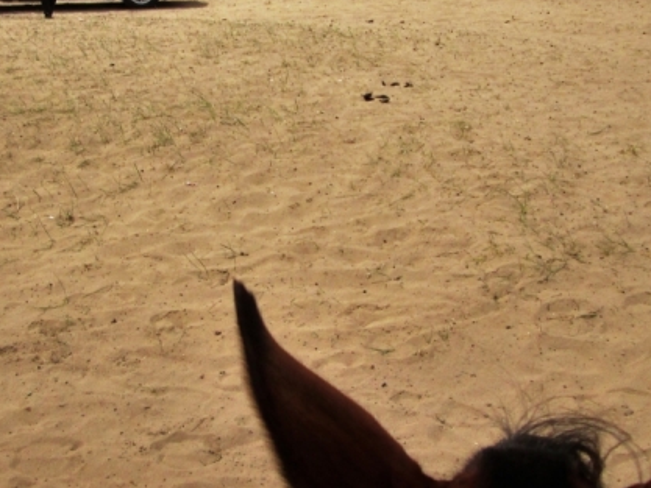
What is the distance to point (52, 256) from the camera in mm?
5463

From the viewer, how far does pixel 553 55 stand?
998 centimetres

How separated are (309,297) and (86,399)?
4.61 feet

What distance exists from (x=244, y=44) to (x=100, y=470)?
680cm

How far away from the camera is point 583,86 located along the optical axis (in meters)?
8.78

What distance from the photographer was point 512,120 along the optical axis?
7.67m

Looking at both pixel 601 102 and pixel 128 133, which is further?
pixel 601 102

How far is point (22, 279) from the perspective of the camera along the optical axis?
523 cm

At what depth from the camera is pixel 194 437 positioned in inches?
157

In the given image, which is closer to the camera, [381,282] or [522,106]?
[381,282]

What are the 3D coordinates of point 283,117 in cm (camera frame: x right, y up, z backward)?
(-35, 106, -741)

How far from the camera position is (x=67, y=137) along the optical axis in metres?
6.93

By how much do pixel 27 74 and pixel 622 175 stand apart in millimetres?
5393

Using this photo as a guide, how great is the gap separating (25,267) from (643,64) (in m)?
7.16

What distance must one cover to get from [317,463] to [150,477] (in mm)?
2525

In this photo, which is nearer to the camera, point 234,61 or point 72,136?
point 72,136

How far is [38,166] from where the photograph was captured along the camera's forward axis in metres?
6.55

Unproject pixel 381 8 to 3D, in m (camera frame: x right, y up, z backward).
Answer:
(0.85, 3.56, -13.28)

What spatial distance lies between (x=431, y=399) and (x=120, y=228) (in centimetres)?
251

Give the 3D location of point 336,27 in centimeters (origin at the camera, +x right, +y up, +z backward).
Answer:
(14, 276, -1119)

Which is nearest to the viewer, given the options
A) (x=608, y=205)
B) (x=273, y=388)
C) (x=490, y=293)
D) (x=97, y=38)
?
(x=273, y=388)

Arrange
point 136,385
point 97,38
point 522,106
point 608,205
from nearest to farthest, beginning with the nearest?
point 136,385, point 608,205, point 522,106, point 97,38

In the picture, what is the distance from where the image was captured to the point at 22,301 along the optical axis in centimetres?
503
